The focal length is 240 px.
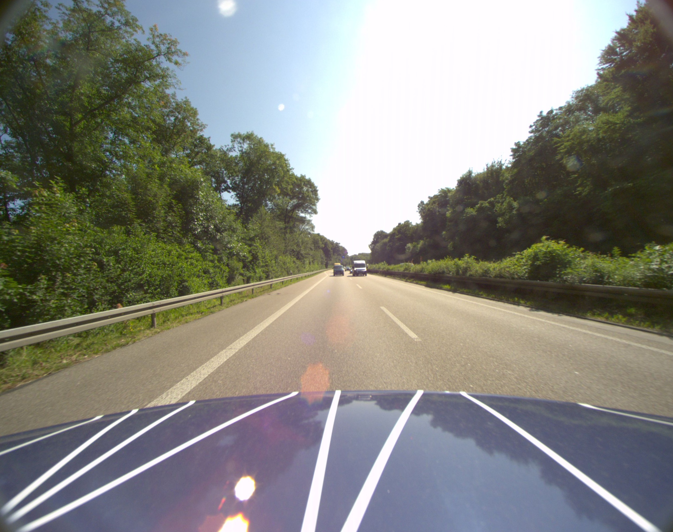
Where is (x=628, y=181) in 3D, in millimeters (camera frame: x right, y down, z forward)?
(21653, -6289, 17968)

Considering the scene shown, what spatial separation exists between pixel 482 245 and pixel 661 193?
21876 millimetres

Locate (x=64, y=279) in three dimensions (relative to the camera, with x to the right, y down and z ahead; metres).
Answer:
(-7.14, 0.35, 6.42)

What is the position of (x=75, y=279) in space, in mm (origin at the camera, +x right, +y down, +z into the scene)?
(-7326, 397, 6877)

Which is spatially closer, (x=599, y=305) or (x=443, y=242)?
(x=599, y=305)

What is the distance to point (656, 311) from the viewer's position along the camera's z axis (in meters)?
5.45

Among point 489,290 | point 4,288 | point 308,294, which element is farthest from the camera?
point 308,294

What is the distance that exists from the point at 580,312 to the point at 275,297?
1267 cm

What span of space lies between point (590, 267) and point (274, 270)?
73.6 ft

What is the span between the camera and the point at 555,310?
7.26 m

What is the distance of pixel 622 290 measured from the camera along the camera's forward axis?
616 centimetres

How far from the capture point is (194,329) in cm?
705

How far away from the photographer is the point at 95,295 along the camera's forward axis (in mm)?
7144

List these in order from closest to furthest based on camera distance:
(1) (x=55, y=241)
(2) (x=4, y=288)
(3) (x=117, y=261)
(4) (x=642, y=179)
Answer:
(2) (x=4, y=288), (1) (x=55, y=241), (3) (x=117, y=261), (4) (x=642, y=179)

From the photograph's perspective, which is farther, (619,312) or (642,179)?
(642,179)

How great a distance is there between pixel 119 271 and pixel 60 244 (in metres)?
1.66

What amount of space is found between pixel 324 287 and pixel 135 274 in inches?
504

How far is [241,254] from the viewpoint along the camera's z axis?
729 inches

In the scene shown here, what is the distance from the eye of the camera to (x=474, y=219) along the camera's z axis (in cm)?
3802

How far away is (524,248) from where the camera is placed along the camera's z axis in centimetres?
3067

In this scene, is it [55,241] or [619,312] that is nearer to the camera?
[619,312]

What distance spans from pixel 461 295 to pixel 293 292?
10.3 meters

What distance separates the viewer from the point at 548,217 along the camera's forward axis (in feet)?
84.5
